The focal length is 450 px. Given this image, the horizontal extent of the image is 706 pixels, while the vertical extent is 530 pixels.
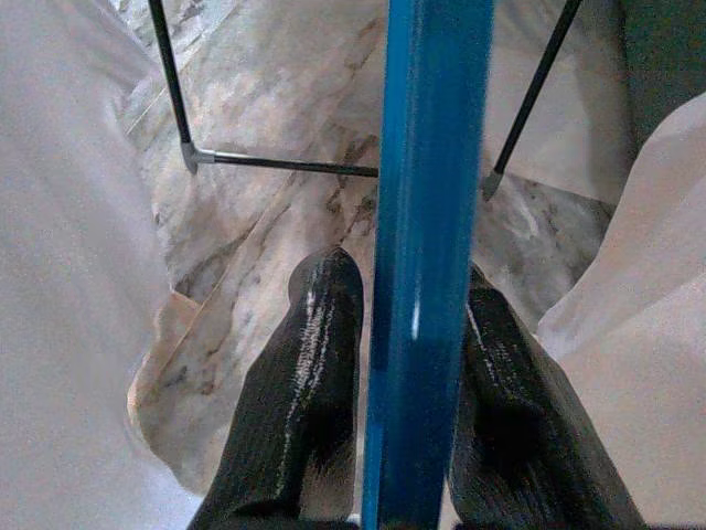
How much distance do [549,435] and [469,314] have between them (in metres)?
0.021

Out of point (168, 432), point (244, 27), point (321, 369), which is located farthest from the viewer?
point (244, 27)

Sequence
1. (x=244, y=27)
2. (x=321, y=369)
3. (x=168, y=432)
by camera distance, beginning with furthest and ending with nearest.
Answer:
1. (x=244, y=27)
2. (x=168, y=432)
3. (x=321, y=369)

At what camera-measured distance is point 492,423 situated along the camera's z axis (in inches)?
2.43

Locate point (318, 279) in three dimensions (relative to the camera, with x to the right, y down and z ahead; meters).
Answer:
(-0.006, 0.003, 0.079)

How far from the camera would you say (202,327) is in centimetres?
74.7

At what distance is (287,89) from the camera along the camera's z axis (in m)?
0.885

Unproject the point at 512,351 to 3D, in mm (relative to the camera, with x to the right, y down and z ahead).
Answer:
(23, 13, 65)

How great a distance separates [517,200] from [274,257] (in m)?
0.470

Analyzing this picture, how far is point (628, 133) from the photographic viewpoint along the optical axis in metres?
0.899

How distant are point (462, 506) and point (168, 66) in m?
0.750

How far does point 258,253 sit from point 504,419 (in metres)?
0.755

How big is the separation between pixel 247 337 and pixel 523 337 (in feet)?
2.357

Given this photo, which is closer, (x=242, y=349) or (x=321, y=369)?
(x=321, y=369)

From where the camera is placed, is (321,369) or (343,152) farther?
(343,152)

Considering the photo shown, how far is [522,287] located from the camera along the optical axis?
0.807 meters

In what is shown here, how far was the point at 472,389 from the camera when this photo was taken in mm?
64

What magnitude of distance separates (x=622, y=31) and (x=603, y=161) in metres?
0.290

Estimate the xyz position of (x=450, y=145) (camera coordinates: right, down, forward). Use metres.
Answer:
(0.012, -0.015, 0.057)

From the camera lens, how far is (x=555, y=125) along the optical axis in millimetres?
902

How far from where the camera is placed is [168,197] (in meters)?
0.808

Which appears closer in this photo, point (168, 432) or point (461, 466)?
point (461, 466)

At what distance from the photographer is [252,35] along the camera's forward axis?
91.3 cm
